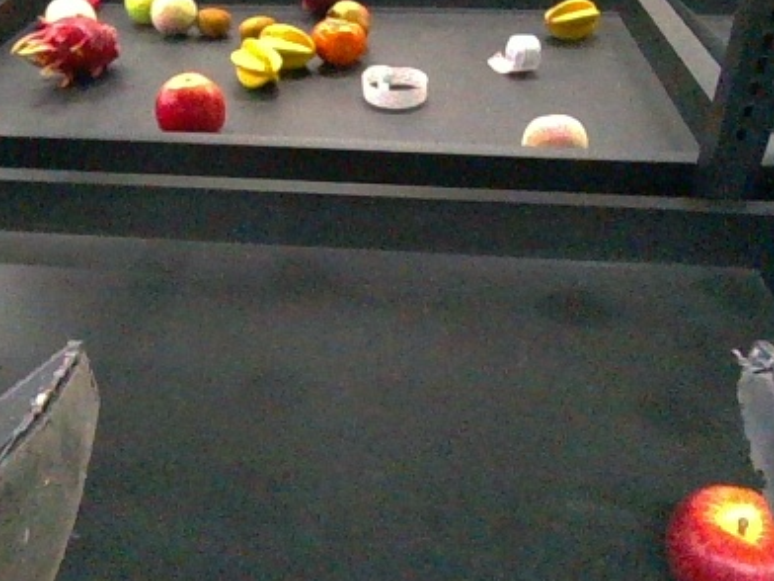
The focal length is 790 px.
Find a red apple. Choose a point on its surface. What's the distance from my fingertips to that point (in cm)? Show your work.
Where the fingertips would meet: at (397, 362), depth ~ 10.0 cm
Red apple: at (188, 101), depth ~ 103.8 cm
Ahead = object depth - fingertip depth = 103.8 - 10.0 = 93.8 cm
Right of the fingertips ~ -20.3 cm
Down from the fingertips ~ -13.3 cm
Straight-line distance = sqrt(ahead**2 + right**2 + down**2) = sqrt(93.8**2 + (-20.3)**2 + (-13.3)**2) = 96.9 cm
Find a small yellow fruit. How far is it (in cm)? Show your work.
Location: (575, 18)
Opposite edges: (545, 19), (599, 19)
Size in the image = 599 - 545 = 54 px
True size ~ 9.1 cm
Depth = focal length * true size / size in the image = 790 * 9.1 / 54 = 133.1 cm
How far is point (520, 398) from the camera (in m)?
0.660
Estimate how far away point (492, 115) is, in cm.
110.4
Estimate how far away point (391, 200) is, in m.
0.808
